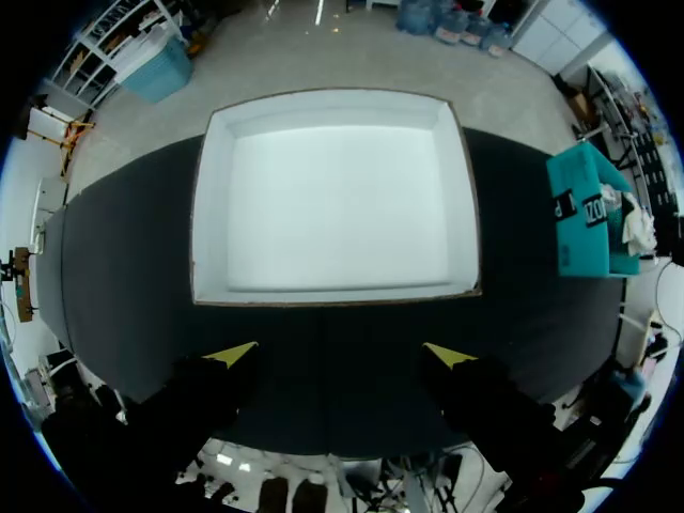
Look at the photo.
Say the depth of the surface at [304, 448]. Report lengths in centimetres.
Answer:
~35.0 centimetres
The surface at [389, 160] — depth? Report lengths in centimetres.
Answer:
~34.8 centimetres
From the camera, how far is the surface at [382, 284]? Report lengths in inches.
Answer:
~13.7 inches
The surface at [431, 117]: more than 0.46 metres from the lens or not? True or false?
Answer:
False
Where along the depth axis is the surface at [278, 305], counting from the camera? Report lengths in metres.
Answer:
~0.251 metres
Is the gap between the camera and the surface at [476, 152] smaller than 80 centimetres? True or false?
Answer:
True
